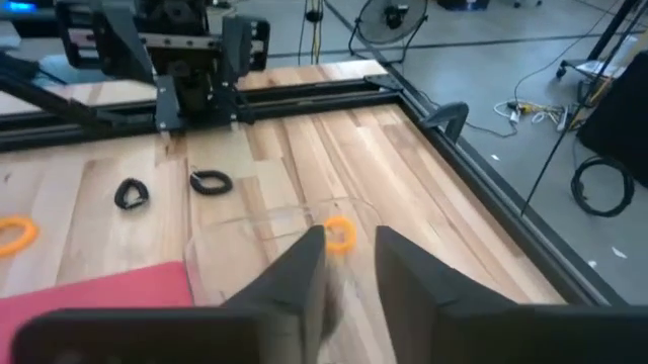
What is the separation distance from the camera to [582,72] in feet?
8.44

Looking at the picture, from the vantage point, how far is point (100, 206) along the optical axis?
0.41 meters

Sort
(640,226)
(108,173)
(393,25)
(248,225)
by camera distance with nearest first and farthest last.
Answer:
1. (248,225)
2. (108,173)
3. (640,226)
4. (393,25)

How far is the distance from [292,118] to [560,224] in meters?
1.60

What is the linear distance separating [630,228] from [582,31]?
9.796 feet

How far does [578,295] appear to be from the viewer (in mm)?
360

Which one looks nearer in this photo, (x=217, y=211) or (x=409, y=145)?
(x=217, y=211)

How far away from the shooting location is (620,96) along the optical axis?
1769mm

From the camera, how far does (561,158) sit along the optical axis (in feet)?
6.38

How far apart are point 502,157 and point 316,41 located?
1386mm

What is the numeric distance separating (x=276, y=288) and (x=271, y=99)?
562 millimetres

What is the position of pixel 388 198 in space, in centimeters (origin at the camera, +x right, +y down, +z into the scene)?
(9.4, 2.0, 45.7)

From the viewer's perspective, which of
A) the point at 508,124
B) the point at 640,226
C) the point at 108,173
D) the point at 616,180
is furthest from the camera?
the point at 508,124

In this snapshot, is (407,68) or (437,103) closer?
(437,103)

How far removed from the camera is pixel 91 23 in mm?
276

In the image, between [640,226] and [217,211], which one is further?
[640,226]

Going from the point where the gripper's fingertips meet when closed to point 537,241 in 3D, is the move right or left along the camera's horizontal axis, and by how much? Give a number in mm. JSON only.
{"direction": "right", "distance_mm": 259}

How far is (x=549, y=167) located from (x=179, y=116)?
2063 mm

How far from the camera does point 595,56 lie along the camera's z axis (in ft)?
8.87

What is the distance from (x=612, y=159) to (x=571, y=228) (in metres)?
0.48

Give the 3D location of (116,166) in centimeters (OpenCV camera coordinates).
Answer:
(-29.1, -2.5, 46.3)

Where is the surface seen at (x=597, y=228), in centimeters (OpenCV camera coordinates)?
(134.9, 21.4, 157.6)

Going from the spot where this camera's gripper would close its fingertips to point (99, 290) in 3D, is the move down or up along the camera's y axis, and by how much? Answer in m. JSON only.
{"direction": "down", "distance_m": 0.070}

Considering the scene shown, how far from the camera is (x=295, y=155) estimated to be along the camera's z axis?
1.658 feet

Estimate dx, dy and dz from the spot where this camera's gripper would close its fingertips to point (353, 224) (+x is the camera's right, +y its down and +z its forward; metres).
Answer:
(0.031, 0.034, 0.311)

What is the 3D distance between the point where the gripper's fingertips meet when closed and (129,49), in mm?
262

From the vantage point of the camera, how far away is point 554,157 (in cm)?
195.2
